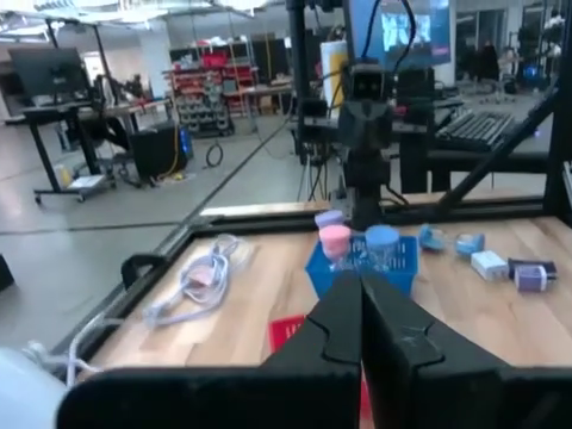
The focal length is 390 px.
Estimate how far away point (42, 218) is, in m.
3.487
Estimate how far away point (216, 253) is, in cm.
66.3
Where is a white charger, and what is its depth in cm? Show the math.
Position in the image: (487, 263)
Edges: (475, 269), (506, 261)
Size in the image = sqrt((506 - 475)**2 + (269 - 261)**2) = 32 px
True size ~ 4.5 cm
Depth = focal length * true size / size in the image = 390 * 4.5 / 32 = 54.8 cm
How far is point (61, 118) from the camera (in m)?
3.515
